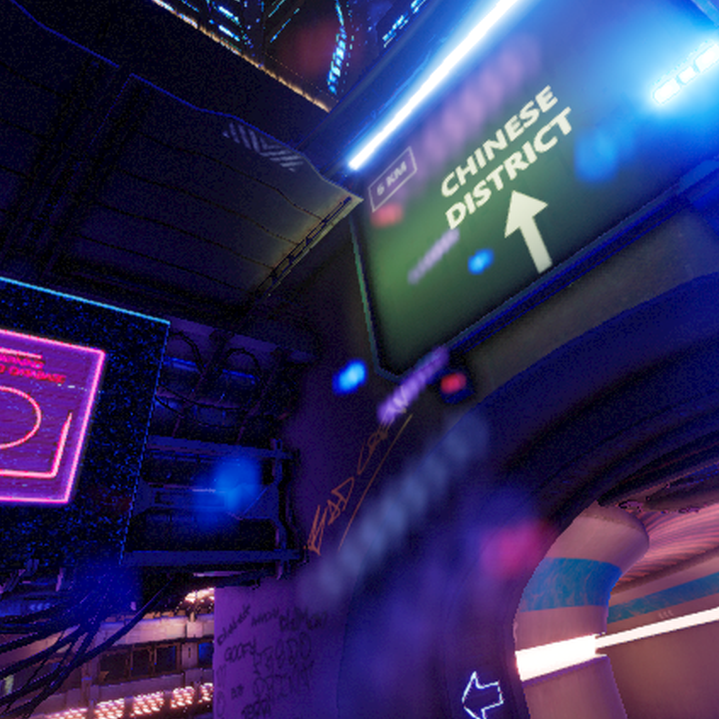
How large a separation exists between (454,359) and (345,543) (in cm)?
452

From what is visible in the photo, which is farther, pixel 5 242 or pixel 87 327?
pixel 87 327

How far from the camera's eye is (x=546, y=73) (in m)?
8.89

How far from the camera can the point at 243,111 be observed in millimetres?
69992

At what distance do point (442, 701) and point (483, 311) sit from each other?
8.34 m

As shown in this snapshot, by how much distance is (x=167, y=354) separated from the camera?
1277 centimetres

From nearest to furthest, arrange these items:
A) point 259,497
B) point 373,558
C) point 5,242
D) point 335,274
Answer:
1. point 5,242
2. point 373,558
3. point 259,497
4. point 335,274

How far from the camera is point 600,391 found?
32.8ft

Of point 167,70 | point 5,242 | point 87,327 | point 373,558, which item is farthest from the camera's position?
point 167,70

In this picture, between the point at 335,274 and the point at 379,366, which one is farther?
the point at 335,274

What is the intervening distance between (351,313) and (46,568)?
727 cm

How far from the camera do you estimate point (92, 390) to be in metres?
10.1

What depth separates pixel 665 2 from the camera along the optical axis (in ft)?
23.9

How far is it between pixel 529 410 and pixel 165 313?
7414 mm

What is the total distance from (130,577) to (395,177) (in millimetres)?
9617

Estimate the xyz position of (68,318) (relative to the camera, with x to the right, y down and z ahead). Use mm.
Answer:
(-4953, -771, 10085)

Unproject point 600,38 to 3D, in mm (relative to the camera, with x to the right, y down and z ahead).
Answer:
(3974, -5302, 8109)

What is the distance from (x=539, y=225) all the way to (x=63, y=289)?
8450mm

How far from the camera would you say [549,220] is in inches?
322

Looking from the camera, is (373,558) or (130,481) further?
(373,558)

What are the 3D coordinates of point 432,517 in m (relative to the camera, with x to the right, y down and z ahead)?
(1.55, 3.17, 11.31)

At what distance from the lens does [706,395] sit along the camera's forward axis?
28.7ft

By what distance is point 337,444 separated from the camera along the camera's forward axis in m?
12.3
